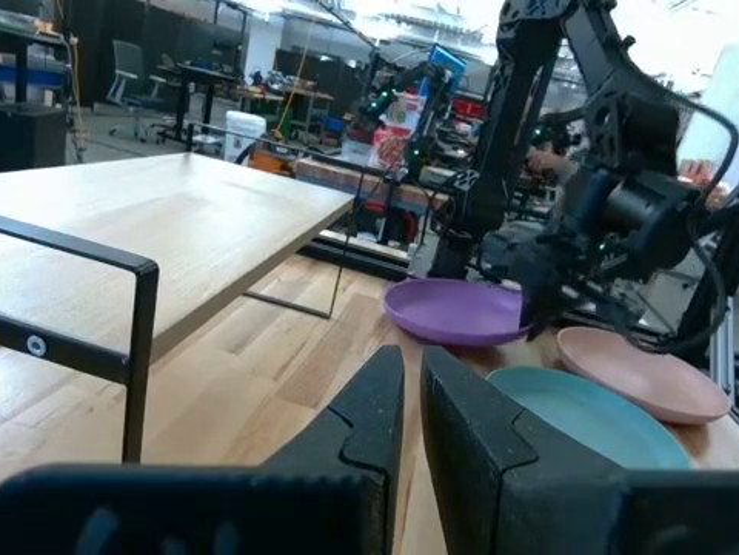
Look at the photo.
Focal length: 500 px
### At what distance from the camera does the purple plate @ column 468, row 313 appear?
Depth: 684 mm.

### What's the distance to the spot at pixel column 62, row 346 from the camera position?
Somewhere near 187 mm.

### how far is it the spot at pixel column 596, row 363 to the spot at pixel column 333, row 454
Estimated: 690 mm.

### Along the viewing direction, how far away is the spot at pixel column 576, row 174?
Maybe 505 mm.

